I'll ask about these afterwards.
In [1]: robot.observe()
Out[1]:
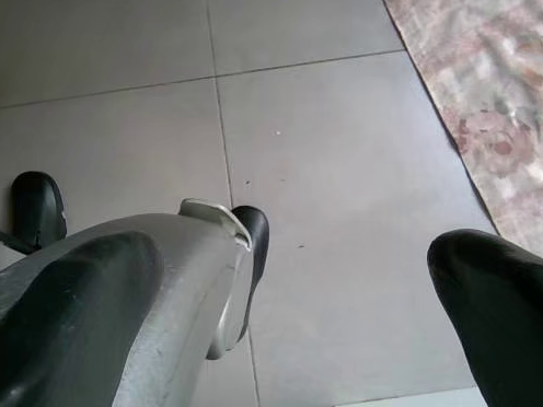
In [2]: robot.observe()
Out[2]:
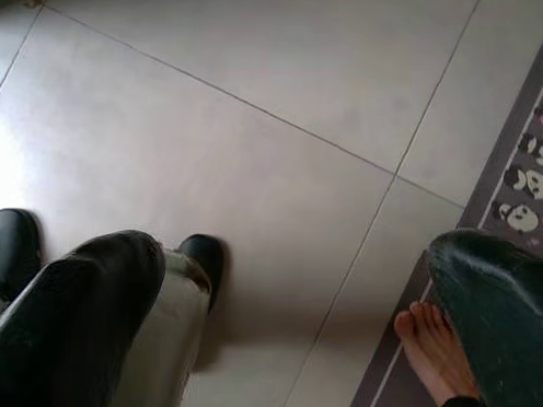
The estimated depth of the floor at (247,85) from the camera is 65.3 centimeters.
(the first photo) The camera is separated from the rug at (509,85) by 65.3 centimeters.
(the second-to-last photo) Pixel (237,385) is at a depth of 64.5 centimeters.
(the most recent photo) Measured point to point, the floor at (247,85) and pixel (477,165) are 35.4 centimeters apart.
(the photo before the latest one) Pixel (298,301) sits 64.6 centimeters from the camera.
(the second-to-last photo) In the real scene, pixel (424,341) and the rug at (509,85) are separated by 39.6 centimeters, point to point.
